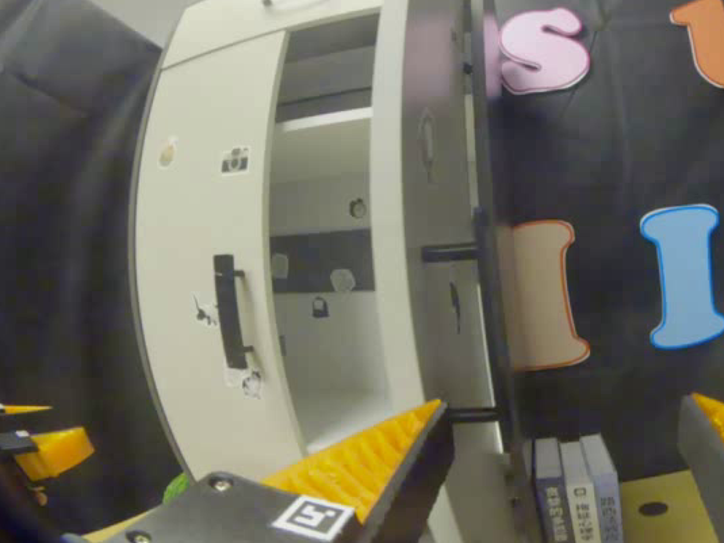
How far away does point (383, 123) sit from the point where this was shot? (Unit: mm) The depth is 190 mm.
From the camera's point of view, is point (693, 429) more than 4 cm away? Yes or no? Yes
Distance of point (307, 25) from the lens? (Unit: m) Around 0.481 m.
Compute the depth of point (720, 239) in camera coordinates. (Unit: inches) Its depth is about 21.8 in.
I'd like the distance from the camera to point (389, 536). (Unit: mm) The depth is 93 mm.
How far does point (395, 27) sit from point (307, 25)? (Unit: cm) 37.2 cm
